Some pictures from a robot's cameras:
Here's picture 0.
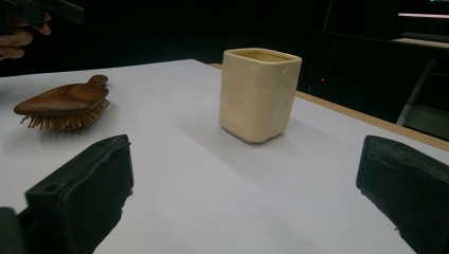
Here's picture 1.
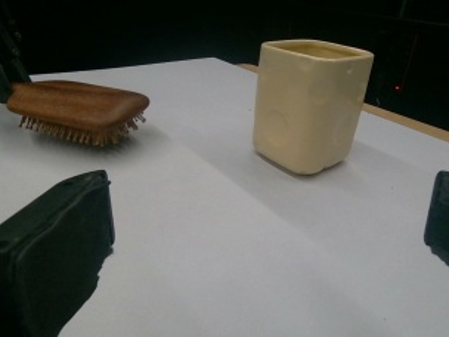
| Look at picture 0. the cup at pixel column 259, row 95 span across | 10 centimeters |
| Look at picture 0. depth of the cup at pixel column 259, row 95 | 27 centimeters |
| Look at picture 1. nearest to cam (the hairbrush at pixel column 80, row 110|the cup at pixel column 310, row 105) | the cup |
